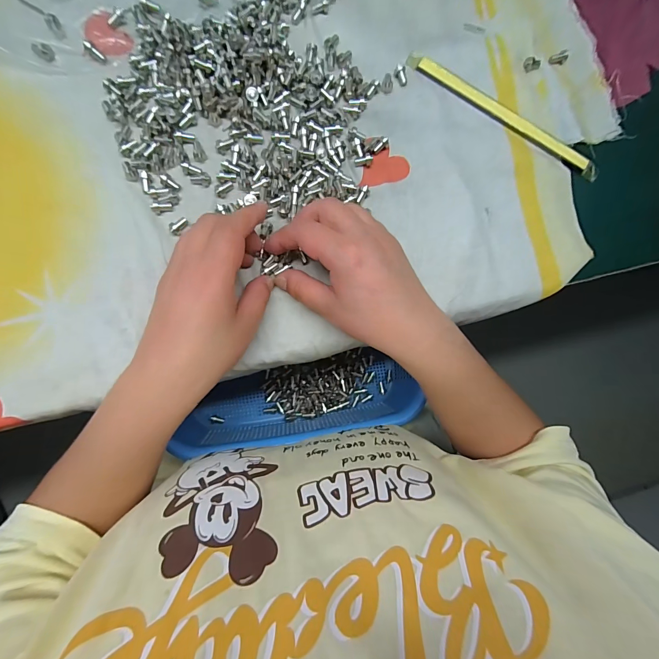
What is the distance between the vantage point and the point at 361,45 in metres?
0.301

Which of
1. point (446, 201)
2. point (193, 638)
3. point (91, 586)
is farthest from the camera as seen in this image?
point (446, 201)

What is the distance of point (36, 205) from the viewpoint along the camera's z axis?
0.264 metres

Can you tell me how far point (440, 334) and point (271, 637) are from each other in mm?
195

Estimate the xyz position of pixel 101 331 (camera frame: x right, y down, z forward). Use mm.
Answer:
(-173, 2, 263)

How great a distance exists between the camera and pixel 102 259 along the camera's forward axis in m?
0.267

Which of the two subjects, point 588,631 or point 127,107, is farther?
point 127,107

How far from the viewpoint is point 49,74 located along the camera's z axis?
270 millimetres

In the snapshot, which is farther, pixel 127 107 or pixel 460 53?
pixel 460 53

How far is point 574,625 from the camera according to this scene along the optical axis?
16.7 centimetres

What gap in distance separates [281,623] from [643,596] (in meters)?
0.182

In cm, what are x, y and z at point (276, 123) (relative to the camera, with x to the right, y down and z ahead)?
(-4.4, -17.0, 28.5)

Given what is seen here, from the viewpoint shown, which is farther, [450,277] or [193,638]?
[450,277]

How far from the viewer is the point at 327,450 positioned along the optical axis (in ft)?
0.872

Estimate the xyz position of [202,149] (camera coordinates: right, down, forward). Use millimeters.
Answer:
(-102, -145, 279)

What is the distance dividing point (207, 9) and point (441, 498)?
16.54 inches

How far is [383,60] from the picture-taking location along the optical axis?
30.2cm

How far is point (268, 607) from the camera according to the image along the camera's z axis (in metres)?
0.176

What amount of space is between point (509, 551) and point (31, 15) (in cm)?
50.5

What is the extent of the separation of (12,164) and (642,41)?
0.565 metres

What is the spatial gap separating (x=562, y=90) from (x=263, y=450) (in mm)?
418

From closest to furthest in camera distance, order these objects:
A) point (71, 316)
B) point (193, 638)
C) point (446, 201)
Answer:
point (193, 638), point (71, 316), point (446, 201)

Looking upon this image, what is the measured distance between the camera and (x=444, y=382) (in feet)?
0.843
